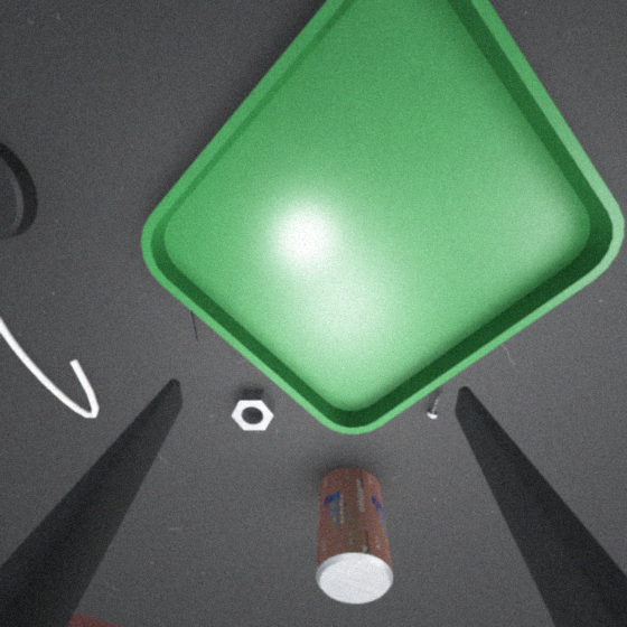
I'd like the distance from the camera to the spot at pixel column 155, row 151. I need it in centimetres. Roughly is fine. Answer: approximately 31 centimeters
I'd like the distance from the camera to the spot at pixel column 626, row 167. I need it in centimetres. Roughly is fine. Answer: approximately 30 centimeters
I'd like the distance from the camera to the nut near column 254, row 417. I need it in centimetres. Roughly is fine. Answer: approximately 40 centimeters
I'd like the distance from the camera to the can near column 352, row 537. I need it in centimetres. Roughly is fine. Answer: approximately 35 centimeters
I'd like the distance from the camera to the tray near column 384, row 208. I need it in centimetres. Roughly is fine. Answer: approximately 31 centimeters
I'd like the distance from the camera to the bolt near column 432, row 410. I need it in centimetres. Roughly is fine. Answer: approximately 39 centimeters
